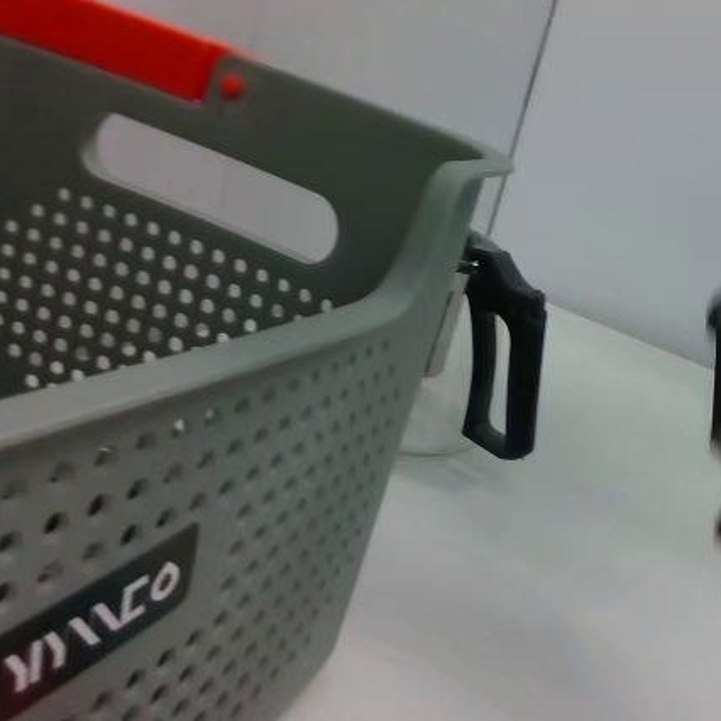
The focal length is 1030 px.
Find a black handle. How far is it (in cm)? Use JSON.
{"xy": [498, 291], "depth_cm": 52.2}
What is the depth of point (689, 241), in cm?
90.4
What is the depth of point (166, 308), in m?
0.402
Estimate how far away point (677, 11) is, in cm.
86.2
